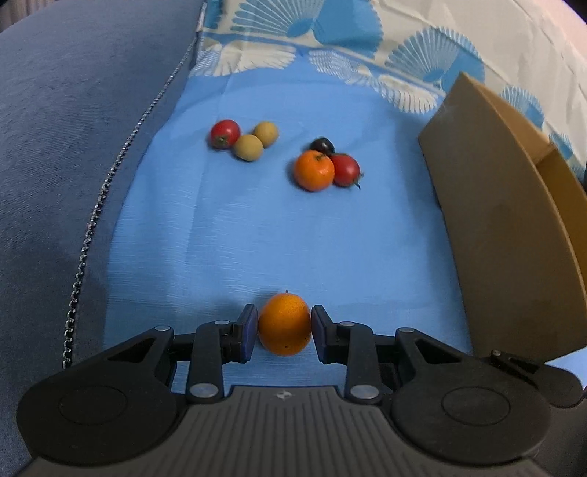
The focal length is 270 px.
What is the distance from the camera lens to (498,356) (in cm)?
14.1

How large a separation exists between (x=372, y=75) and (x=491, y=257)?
41.5 cm

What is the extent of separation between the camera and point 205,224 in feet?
0.709

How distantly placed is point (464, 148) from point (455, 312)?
0.190 meters

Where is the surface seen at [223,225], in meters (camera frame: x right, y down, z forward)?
(-0.050, -0.016, 0.219)

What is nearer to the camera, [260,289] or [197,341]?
[197,341]

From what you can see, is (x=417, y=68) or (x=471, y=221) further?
(x=417, y=68)

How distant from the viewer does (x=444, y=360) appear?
0.240ft

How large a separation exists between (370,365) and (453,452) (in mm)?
39

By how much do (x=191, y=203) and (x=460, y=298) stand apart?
0.279m

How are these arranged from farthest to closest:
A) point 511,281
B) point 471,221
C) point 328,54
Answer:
point 328,54
point 471,221
point 511,281

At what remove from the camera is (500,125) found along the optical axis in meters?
0.198

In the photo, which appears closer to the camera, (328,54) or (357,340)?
(357,340)

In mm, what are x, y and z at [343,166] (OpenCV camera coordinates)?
(56, -78, 257)

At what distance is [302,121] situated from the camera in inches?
12.17

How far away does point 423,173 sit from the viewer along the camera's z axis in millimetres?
323

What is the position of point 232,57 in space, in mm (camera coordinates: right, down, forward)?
(-92, -323, 379)

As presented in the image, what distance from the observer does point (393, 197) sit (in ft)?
0.932

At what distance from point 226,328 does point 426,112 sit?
0.495 metres

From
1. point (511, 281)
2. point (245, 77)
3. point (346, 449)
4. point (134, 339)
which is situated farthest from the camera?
point (245, 77)

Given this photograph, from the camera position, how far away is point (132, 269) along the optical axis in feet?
0.611

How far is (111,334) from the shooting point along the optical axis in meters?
0.159
